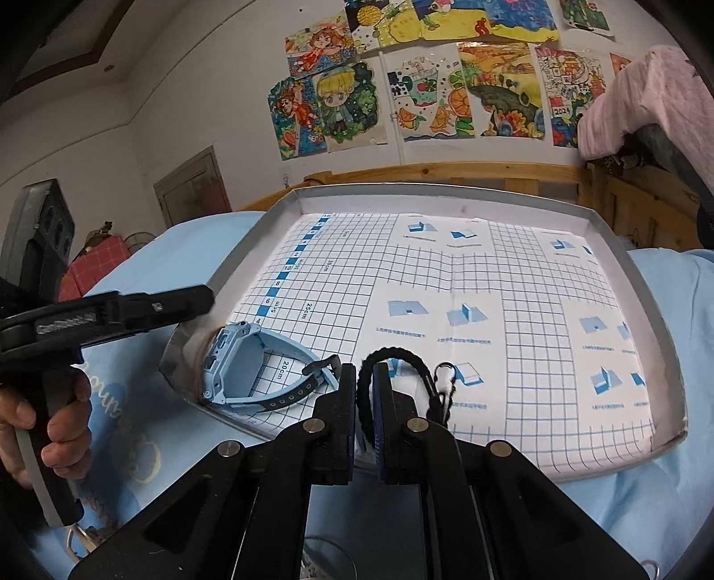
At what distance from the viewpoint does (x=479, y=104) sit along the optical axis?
677mm

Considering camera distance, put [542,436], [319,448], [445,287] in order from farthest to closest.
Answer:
[445,287]
[542,436]
[319,448]

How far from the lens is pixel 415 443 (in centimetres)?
7.5

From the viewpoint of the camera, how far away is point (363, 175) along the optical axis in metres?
0.980

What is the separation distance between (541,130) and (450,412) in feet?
3.197

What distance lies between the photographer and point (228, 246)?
10.78 inches

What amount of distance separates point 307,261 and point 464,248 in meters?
0.142

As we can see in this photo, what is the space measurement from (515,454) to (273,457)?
6.9 cm

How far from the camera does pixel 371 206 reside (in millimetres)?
289

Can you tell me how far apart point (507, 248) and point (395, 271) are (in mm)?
106

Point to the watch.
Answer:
(250, 366)

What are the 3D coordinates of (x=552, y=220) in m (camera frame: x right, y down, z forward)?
(0.203, -0.085, 0.227)

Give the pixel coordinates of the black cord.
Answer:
[404,357]

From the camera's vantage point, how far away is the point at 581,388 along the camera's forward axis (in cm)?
12.4

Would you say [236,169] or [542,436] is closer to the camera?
[542,436]

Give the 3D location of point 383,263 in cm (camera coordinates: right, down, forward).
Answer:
(2.0, -3.2, 22.8)

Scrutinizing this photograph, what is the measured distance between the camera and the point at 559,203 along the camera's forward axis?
21.8 cm

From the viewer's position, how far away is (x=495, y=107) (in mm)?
660

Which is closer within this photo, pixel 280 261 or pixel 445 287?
pixel 445 287
